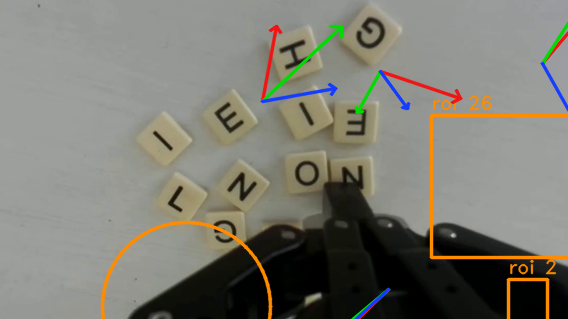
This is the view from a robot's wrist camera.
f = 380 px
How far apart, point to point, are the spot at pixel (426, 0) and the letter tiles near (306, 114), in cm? 6.6 cm.
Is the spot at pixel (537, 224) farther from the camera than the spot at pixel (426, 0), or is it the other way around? The spot at pixel (537, 224).
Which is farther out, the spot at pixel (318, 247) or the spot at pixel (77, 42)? The spot at pixel (77, 42).
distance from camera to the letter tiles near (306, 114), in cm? 16.6 cm.
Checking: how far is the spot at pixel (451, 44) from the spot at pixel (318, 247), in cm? 10.4 cm.
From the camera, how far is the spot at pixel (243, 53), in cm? 16.2 cm.
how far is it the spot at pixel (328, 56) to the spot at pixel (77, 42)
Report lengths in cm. 10.8 cm.
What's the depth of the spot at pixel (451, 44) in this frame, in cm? 16.1 cm.
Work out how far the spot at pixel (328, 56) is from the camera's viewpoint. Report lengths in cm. 16.2 cm.
